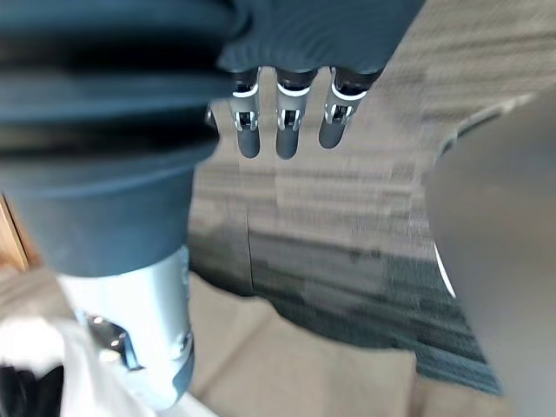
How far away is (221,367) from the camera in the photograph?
541 millimetres

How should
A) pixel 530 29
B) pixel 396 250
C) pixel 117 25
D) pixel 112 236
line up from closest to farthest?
pixel 117 25 → pixel 112 236 → pixel 530 29 → pixel 396 250

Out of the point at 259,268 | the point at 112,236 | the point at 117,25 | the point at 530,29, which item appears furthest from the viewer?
the point at 259,268

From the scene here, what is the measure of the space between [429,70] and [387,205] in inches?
10.57

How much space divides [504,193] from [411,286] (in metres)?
0.490

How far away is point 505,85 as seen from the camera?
43.3 centimetres

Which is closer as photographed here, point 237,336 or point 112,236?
point 112,236

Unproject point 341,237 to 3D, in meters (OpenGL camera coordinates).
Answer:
(0.180, -0.048, -0.665)

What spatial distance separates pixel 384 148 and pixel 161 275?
0.578 meters

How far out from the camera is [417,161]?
53.2cm

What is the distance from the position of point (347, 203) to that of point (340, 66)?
584 mm

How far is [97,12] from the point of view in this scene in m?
0.041

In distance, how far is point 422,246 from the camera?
568 millimetres

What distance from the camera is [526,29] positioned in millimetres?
399

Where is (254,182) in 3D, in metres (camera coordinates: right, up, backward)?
(-0.048, 0.107, -0.765)

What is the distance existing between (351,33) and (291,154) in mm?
118

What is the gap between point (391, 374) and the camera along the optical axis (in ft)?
1.493

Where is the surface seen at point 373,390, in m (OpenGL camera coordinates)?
(0.172, -0.289, -0.438)

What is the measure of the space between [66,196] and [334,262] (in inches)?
26.96

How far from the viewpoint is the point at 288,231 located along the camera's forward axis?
0.748 metres

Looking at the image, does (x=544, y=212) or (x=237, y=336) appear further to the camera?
(x=237, y=336)

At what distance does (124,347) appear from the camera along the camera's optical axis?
0.081m

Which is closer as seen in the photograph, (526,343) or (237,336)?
(526,343)
